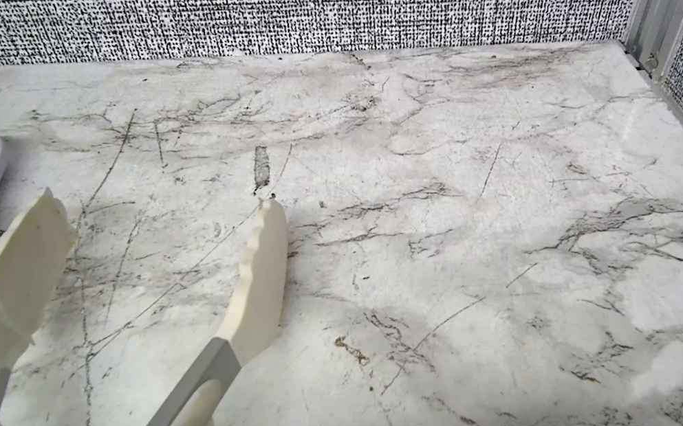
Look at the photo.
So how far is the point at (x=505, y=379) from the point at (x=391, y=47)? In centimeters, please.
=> 33.6
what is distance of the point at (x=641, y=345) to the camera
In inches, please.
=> 7.3
